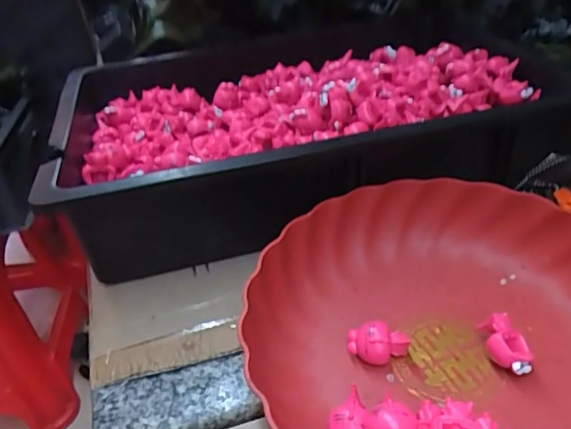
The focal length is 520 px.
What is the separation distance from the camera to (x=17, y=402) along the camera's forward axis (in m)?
1.056

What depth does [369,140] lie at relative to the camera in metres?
0.367

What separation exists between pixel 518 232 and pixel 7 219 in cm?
84.0

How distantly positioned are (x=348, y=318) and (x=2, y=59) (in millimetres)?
948

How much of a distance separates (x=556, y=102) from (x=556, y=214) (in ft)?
0.308

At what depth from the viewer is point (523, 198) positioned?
0.375 meters

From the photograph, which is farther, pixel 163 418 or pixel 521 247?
pixel 521 247

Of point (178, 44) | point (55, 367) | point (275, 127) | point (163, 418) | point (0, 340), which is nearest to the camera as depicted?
point (163, 418)

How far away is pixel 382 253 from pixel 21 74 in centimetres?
88.7

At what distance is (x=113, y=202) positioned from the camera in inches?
13.90

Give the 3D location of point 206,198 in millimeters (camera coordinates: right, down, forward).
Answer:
(-56, -11, 372)

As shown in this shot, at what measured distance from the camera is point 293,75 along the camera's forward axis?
572 millimetres

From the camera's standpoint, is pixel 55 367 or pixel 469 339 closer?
pixel 469 339

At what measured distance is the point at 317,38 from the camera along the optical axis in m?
0.617

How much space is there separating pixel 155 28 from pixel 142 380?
43.8cm

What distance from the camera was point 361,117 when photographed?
18.23 inches

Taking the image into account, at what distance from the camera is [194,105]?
555mm

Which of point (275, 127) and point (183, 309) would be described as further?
point (275, 127)

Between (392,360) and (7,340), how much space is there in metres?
0.937

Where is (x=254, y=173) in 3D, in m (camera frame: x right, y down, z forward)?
(-0.022, -0.029, 0.370)

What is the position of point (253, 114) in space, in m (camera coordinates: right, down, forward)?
(-0.032, -0.101, 0.527)

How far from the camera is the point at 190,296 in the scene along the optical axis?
0.394 m

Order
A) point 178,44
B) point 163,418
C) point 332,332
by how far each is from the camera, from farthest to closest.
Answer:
point 178,44, point 332,332, point 163,418
